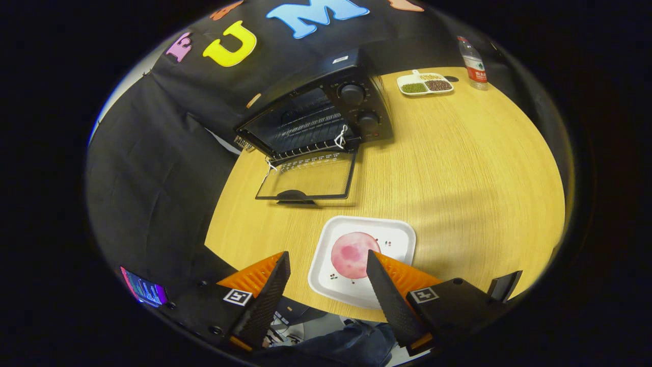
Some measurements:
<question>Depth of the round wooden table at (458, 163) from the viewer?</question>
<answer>~22.4 centimetres</answer>
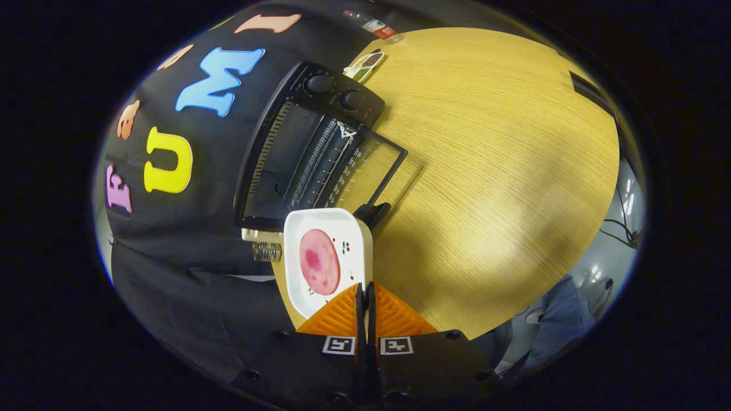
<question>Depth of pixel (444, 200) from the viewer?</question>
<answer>~18.9 centimetres</answer>
